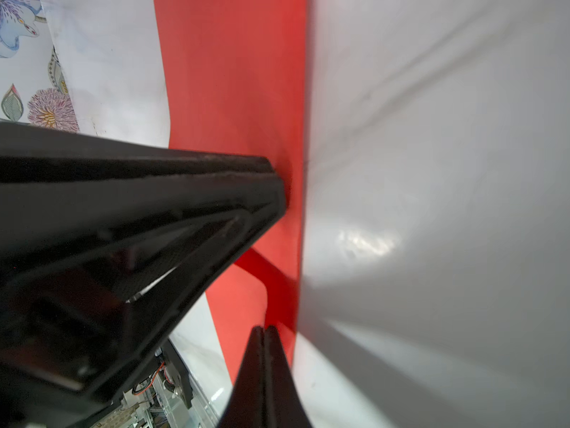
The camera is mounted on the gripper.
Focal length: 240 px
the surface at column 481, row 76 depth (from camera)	4.2 centimeters
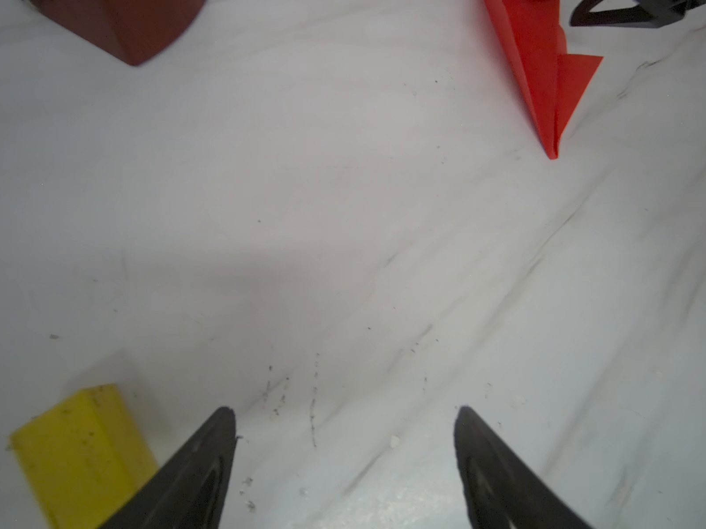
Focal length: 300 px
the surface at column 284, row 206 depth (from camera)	20.3 centimeters
